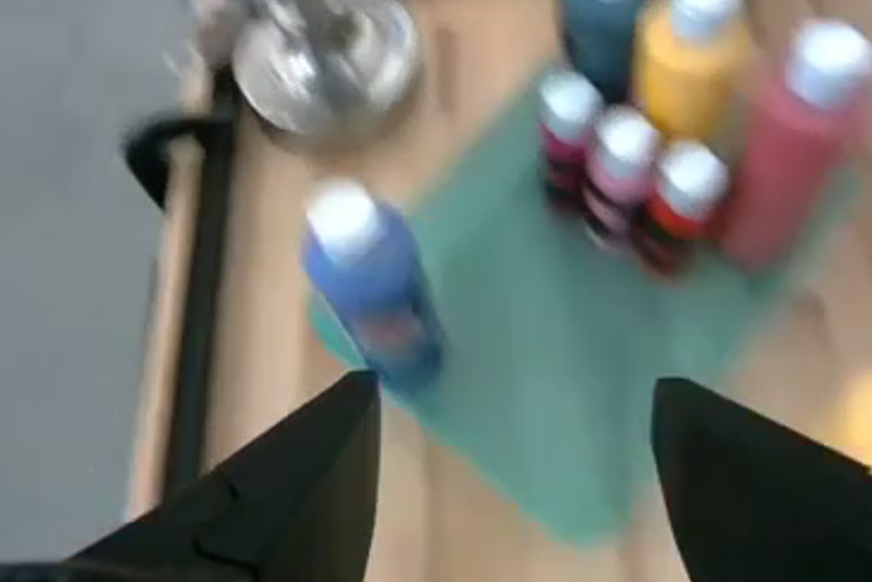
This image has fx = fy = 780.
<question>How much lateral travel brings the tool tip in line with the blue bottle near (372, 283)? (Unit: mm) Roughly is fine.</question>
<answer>left: 43 mm</answer>
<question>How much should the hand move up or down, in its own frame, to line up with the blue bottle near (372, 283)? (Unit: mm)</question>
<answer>down: 62 mm</answer>
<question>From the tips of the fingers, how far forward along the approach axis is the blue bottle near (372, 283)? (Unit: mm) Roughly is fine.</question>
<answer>213 mm</answer>
